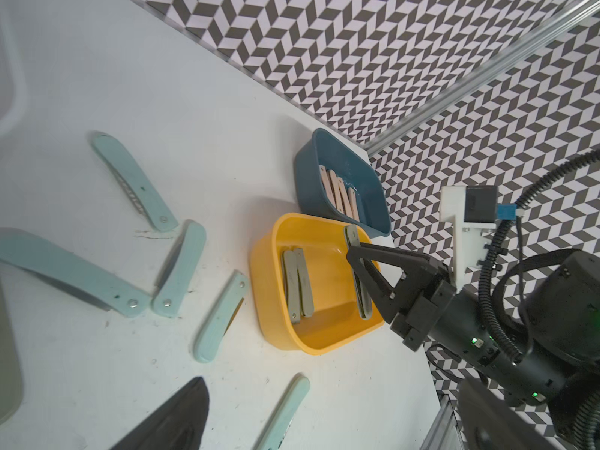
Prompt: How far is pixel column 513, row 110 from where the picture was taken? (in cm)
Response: I'd say 60.1 cm.

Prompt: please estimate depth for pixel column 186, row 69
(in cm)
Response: I'd say 37.6 cm.

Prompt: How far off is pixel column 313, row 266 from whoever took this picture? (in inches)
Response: I'd estimate 16.9 in.

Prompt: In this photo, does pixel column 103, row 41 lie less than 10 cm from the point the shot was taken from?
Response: Nope

